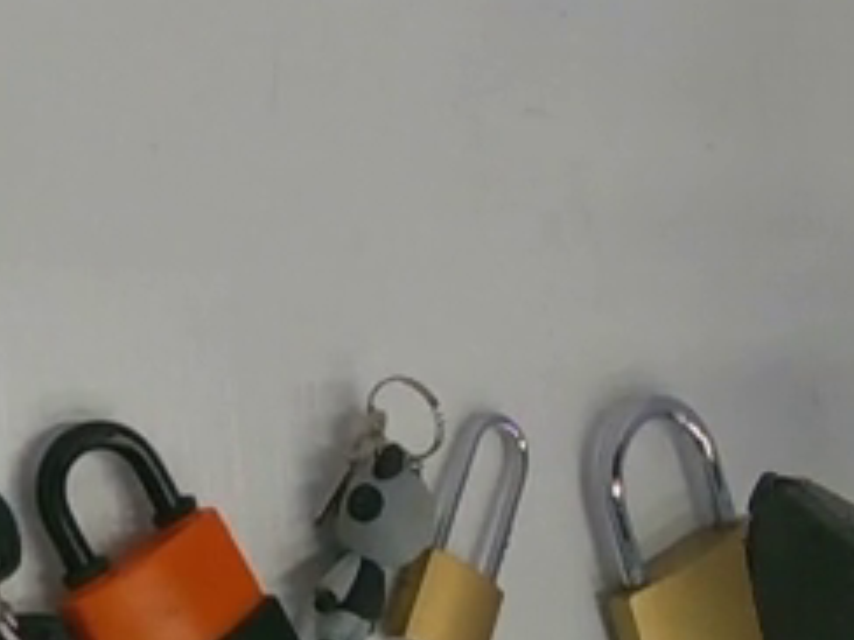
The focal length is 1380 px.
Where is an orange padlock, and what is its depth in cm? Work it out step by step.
Pixel: (183, 638)
Endpoints: (70, 628), (224, 525)
Apparent size = √((224 - 70)² + (628 - 525)²) = 185 px
Physical size ≈ 4.0 cm
Distance = focal length × physical size / apparent size = 1380 × 4.0 / 185 = 29.8 cm
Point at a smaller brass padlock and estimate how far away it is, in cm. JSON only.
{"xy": [449, 596], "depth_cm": 35.7}
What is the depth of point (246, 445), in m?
0.336
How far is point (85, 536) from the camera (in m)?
0.306
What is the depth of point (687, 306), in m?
0.448
